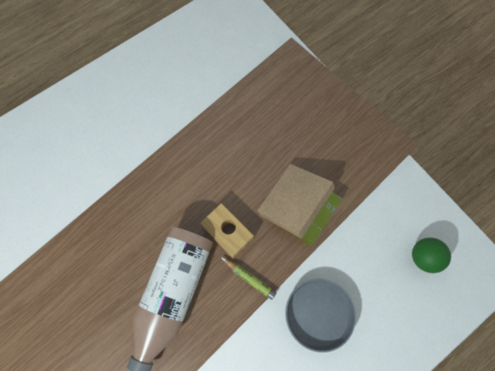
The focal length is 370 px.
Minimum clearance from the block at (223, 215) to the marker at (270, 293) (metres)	0.004
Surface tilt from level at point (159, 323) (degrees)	17
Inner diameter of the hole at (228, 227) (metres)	0.021
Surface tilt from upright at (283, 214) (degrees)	65
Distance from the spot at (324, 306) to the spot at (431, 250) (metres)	0.165
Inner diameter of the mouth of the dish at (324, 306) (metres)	0.091
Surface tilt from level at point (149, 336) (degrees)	27
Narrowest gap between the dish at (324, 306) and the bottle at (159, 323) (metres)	0.124
